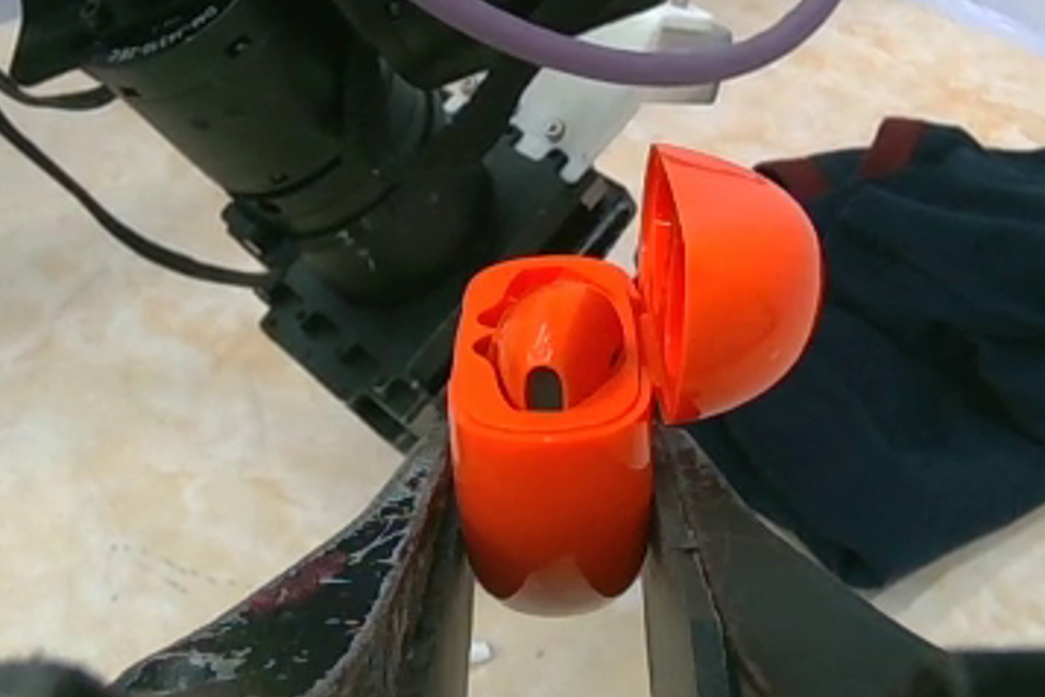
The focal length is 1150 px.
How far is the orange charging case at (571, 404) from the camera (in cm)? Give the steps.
Actual size ≈ 4.7 cm
Endpoints: (468, 546), (744, 171)
Apparent size = √((744 − 468)² + (546 − 171)²) = 466 px
Distance from the camera = focal length × actual size ÷ apparent size = 1150 × 4.7 ÷ 466 = 11.6 cm
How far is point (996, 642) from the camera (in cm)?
35.8
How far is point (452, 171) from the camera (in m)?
0.280
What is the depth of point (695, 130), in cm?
60.4
